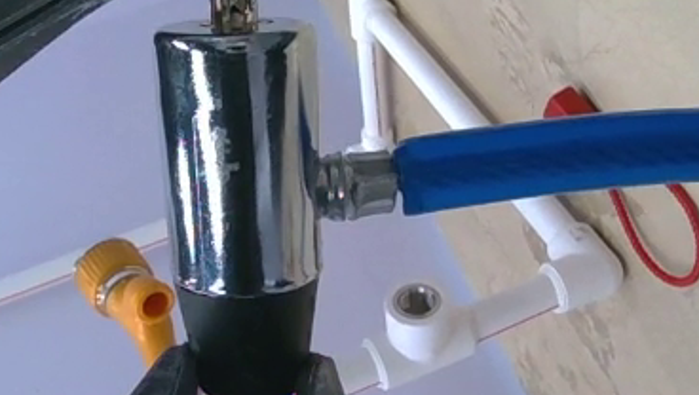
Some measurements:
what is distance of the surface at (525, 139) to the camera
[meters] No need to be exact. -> About 0.12 meters.
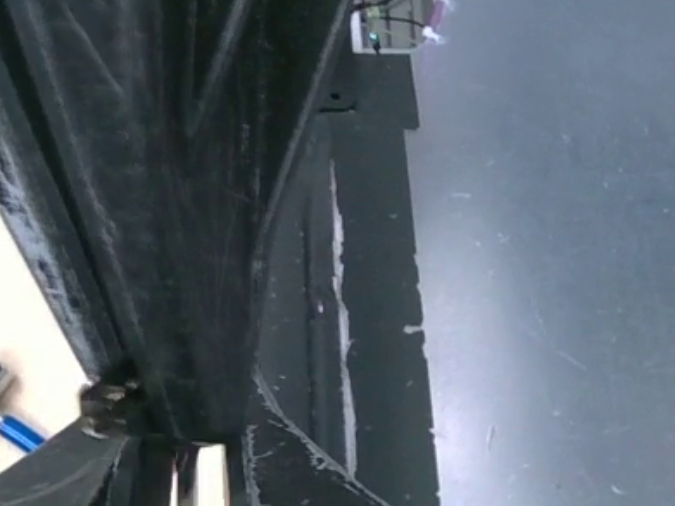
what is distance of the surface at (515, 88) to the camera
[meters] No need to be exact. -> About 0.55 meters.
